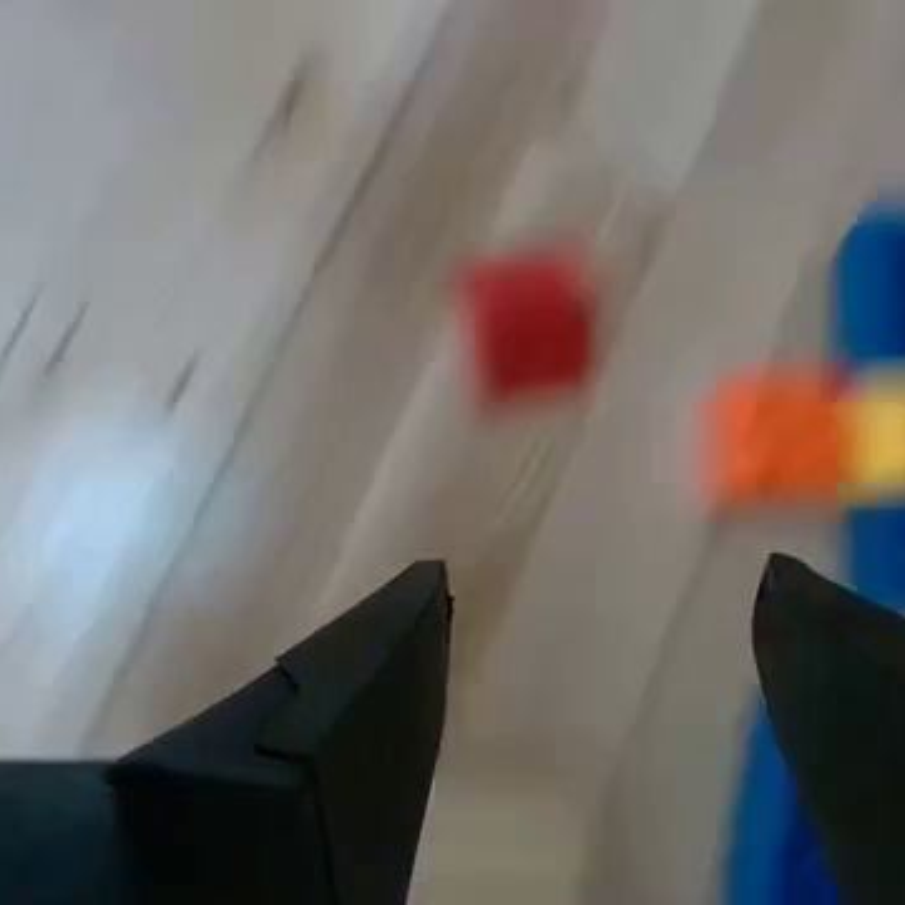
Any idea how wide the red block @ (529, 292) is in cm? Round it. 3cm
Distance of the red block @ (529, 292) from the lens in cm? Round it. 21cm
